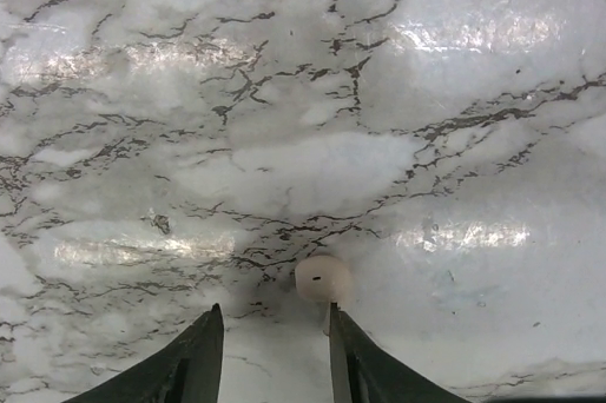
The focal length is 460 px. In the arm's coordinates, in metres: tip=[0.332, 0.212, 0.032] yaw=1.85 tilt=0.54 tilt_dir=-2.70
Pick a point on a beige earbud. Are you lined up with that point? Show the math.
Beige earbud: pixel (323, 276)
Where the gripper would land: (281, 301)
Error right in the picture ≈ 0.014 m
Error up in the picture ≈ 0.010 m
Picture right, in the arm's axes = (cos(yaw), sin(yaw)) = (cos(1.85), sin(1.85)) = (-0.276, 0.961)
Picture up, in the arm's axes = (-sin(yaw), cos(yaw)) = (-0.961, -0.276)
Move = error right × picture right + error up × picture up = 0.014 × (-0.276, 0.961) + 0.010 × (-0.961, -0.276) = (-0.013, 0.011) m
New position = tip + move = (0.332, 0.212) + (-0.013, 0.011) = (0.319, 0.223) m
Distance to move = √((-0.013)² + 0.011²) = 0.017 m
Lined up (within 0.02 m)? 0.017 < 0.02, so yes
